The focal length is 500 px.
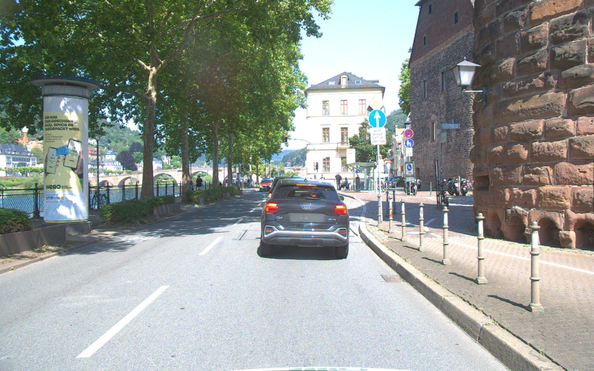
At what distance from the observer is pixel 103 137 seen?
27.6 m

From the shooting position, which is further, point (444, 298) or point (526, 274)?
point (526, 274)

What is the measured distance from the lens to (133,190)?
31223 millimetres

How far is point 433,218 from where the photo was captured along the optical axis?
16169 mm

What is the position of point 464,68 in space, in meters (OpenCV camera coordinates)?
(3.59, -2.41, 11.05)

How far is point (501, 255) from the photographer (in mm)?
8680

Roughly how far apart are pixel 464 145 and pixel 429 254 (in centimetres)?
3938

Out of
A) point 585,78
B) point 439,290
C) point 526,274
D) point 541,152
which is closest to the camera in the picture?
point 439,290

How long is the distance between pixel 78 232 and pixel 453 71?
11.0 m

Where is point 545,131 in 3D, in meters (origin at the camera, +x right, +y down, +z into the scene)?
(4.68, -0.93, 9.58)

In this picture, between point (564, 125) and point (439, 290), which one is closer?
point (439, 290)

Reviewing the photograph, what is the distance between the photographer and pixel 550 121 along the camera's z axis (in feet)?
30.9

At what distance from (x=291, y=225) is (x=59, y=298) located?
164 inches

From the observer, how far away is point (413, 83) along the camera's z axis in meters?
59.2

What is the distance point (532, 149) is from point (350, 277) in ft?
15.1

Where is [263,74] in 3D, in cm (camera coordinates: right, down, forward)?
(-242, -639, 3114)

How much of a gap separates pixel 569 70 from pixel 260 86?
2544cm

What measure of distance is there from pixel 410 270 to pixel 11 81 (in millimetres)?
18866

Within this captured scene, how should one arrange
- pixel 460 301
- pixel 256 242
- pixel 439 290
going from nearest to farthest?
pixel 460 301 → pixel 439 290 → pixel 256 242

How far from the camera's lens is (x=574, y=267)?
24.1 feet

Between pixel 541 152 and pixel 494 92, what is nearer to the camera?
pixel 541 152

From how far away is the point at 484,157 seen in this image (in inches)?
451

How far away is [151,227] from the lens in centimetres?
1735
